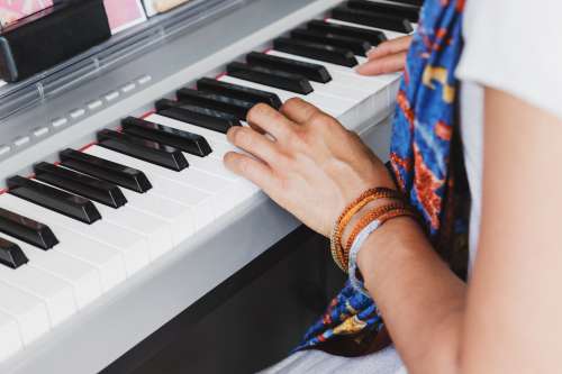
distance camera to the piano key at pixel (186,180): 43.7 inches
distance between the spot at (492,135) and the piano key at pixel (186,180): 13.8 inches
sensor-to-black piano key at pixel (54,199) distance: 43.0 inches
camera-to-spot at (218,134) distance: 46.6 inches
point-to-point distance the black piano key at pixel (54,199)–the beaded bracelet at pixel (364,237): 10.2 inches
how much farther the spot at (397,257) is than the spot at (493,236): 6.5 inches
